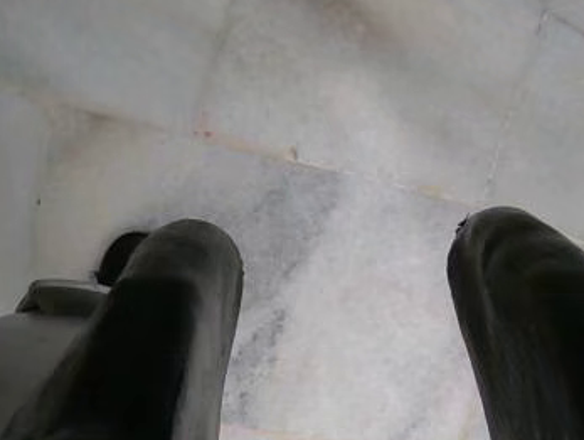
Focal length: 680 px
white marble floor pixel	357,41
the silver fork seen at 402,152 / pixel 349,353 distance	No silver fork visible
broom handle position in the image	Not in this picture
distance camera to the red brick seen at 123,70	Not visible
Euclidean pixel 317,371–pixel 364,348	0.051 meters
